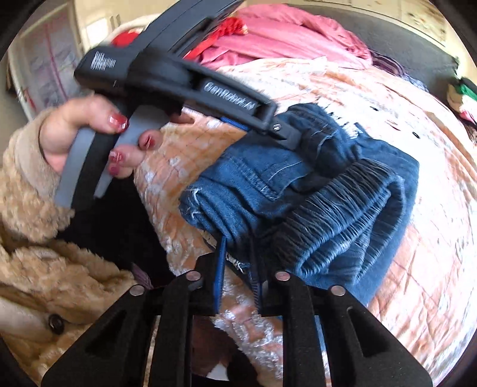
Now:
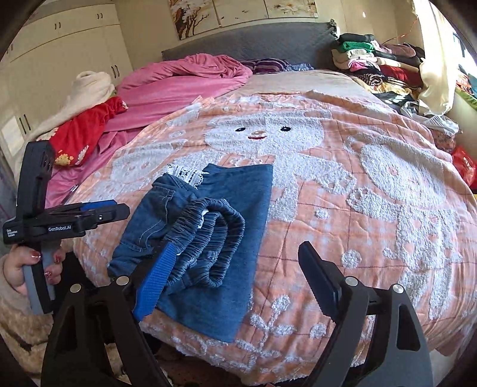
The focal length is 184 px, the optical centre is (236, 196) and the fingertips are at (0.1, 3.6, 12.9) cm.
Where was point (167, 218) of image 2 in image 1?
[316, 163]
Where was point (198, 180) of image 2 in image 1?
[351, 134]
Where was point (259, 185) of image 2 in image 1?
[411, 179]
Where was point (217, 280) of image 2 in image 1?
[358, 276]
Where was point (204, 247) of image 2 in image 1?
[363, 230]
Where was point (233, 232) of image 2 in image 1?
[387, 219]
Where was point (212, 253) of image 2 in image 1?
[364, 238]
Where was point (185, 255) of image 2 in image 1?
[340, 235]
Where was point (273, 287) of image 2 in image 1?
[391, 303]
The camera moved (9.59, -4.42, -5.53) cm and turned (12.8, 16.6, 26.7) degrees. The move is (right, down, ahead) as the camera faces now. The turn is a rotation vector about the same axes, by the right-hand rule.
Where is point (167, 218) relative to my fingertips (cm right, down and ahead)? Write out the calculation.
Same point in image 1: (316, 163)
Lens distortion: too large to triangulate
Depth ~ 20.8 cm
Right of the camera ~ -8.3 cm
Down from the camera ~ 2.6 cm
Offset = (right, down, depth) - fingertips = (-8.3, 2.6, 20.8) - (0.1, 3.6, 12.9) = (-8.4, -1.0, 7.9) cm
Between the fingers? no
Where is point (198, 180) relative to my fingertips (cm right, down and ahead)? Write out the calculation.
Same point in image 1: (351, 134)
Lens distortion: too large to triangulate
Depth ~ 26.6 cm
Right of the camera = (x - centre x) * depth / focal length = (198 - 236) * 26.6 / 184 = -5.5 cm
Down from the camera = (y - centre y) * depth / focal length = (180 - 196) * 26.6 / 184 = -2.3 cm
Offset = (right, down, depth) - fingertips = (-5.5, -2.3, 26.6) - (0.1, 3.6, 12.9) = (-5.6, -5.9, 13.7) cm
Between the fingers? no
